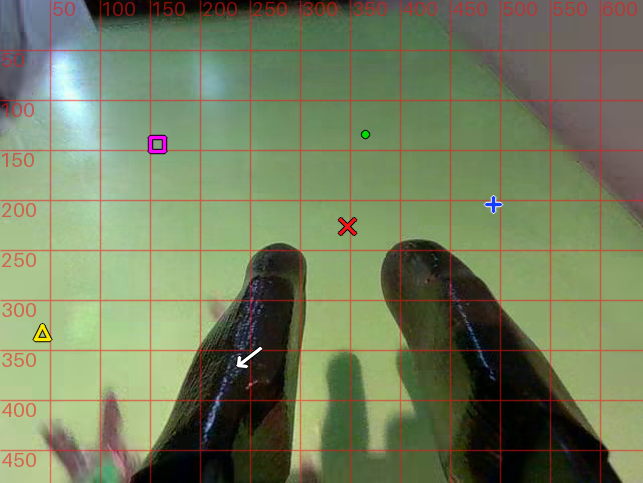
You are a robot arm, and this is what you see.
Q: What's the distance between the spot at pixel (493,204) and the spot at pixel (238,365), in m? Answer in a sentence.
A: Going straight from the spot at pixel (493,204) to the spot at pixel (238,365) covers 0.225 metres.
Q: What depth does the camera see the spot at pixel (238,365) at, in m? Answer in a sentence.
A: The camera's distance to the spot at pixel (238,365) comes out to 0.061 metres.
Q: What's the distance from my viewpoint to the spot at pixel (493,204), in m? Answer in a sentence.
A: Seen from the camera, the spot at pixel (493,204) lies at a depth of 0.249 metres.
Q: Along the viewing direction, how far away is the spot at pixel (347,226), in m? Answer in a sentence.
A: Measured from the camera, the spot at pixel (347,226) is 0.240 metres away.
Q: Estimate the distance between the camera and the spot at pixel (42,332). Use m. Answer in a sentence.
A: Looking through the camera, the spot at pixel (42,332) is about 0.198 metres away.
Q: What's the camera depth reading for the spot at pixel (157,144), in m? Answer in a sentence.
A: The spot at pixel (157,144) appears at a camera distance of 0.314 metres.
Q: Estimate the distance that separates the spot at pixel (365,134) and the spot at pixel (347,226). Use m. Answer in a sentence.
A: The segment joining the spot at pixel (365,134) and the spot at pixel (347,226) has a length of 0.103 metres.
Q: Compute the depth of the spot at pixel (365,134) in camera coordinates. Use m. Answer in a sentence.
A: The estimated depth of the spot at pixel (365,134) from the camera is 0.311 metres.
